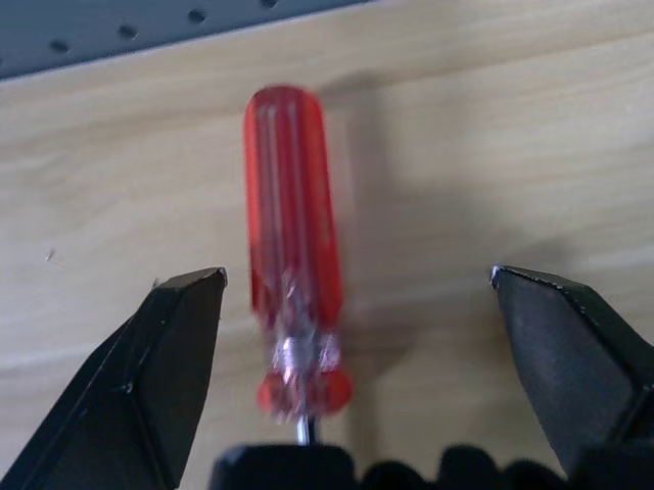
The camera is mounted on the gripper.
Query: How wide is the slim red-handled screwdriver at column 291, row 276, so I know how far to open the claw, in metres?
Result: about 0.023 metres
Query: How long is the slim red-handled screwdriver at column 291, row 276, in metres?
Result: about 0.087 metres
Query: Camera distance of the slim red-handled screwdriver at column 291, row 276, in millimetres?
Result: about 99 millimetres
